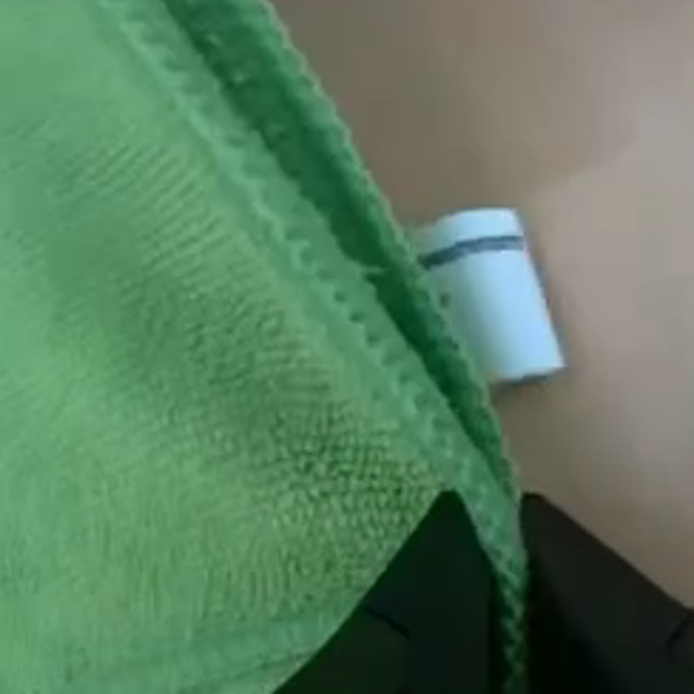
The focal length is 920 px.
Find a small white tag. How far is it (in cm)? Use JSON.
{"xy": [490, 294], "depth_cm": 10.9}
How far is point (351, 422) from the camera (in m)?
0.117
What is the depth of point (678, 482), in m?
0.103
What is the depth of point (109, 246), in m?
0.134
